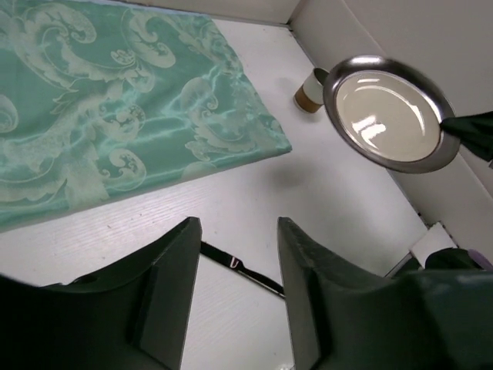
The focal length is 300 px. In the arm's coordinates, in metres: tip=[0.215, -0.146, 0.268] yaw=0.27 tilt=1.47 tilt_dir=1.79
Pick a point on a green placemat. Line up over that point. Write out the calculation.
Green placemat: pixel (125, 100)
Where the gripper would land: (135, 312)
Error right in the image: about -0.075 m
Error up in the image: about 0.309 m
Image right, in the arm's axes = (cos(yaw), sin(yaw)) = (cos(0.27), sin(0.27)) = (0.964, 0.267)
Image up, in the arm's axes = (-sin(yaw), cos(yaw)) = (-0.267, 0.964)
Move = error right * image right + error up * image up = -0.075 * (0.964, 0.267) + 0.309 * (-0.267, 0.964) = (-0.155, 0.278) m
Target = tip + move = (0.215, -0.146) + (-0.155, 0.278) = (0.060, 0.132) m
Distance to move = sqrt((-0.155)^2 + 0.278^2) = 0.318 m
Lined up already (within 0.02 m)? 0.318 >= 0.02, so no
